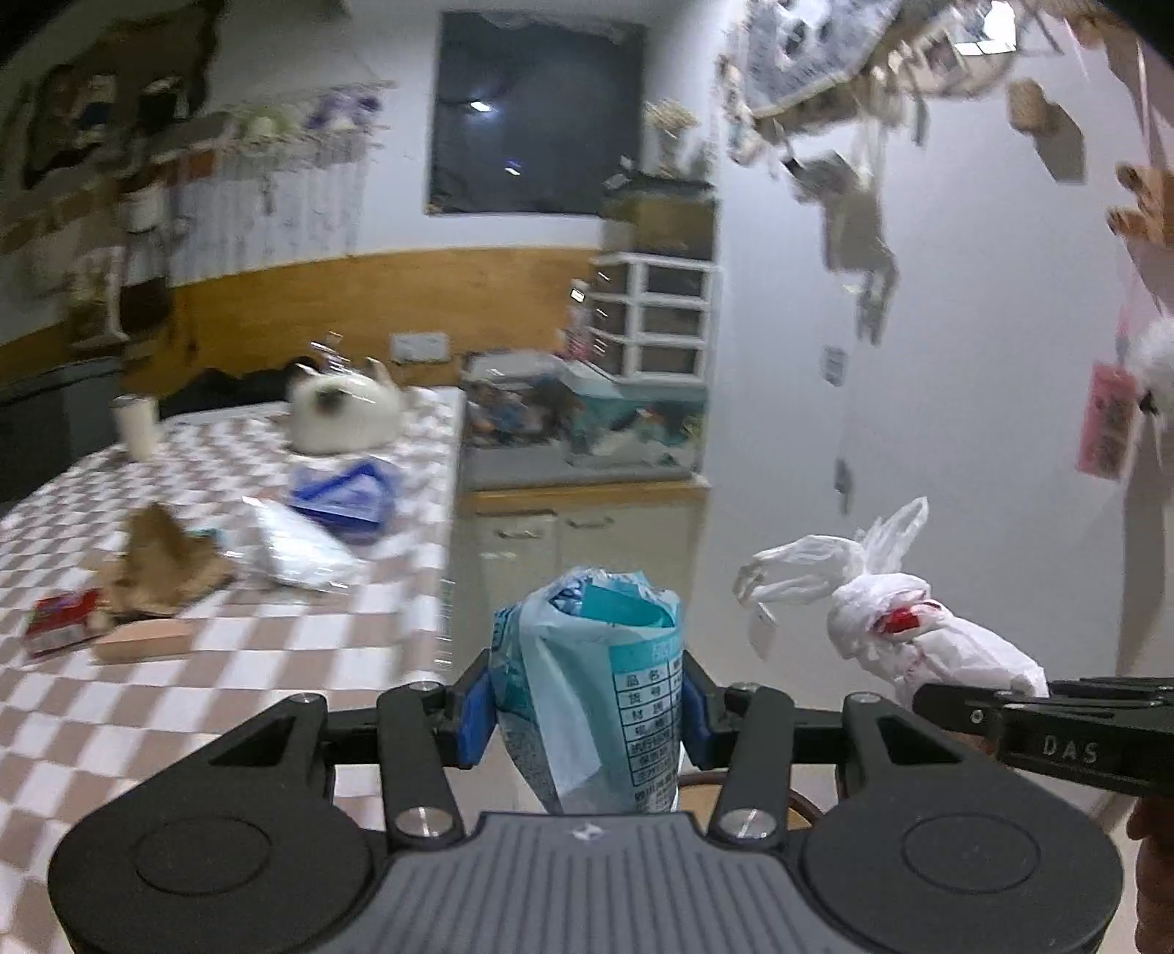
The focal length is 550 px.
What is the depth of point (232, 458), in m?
0.651
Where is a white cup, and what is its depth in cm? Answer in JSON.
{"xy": [136, 415], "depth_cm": 63.2}
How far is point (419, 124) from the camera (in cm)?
127.0
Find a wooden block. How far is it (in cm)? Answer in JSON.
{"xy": [152, 637], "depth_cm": 27.7}
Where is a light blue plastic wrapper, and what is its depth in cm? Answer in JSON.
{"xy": [585, 660], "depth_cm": 10.7}
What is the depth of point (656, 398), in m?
1.218
